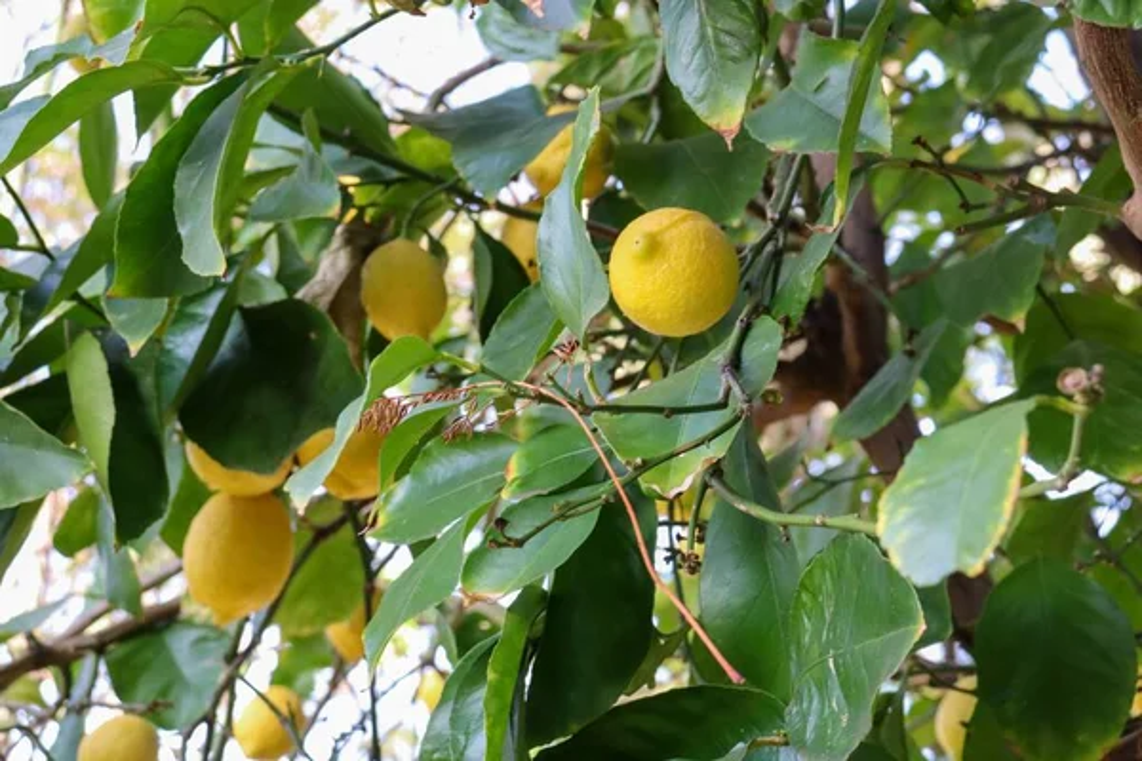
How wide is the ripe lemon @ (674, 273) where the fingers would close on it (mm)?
64 mm

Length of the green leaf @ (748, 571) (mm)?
123 mm

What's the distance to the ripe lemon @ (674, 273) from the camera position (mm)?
910 mm

